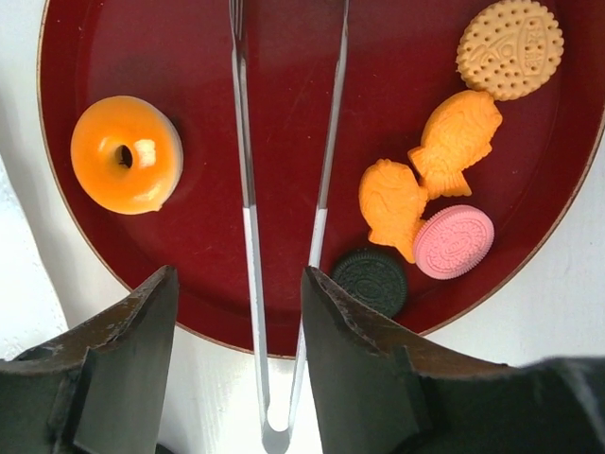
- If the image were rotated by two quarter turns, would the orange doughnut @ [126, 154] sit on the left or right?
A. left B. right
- B. right
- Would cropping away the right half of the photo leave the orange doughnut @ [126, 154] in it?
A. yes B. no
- A. yes
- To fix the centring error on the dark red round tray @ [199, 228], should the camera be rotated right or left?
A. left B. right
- A. left
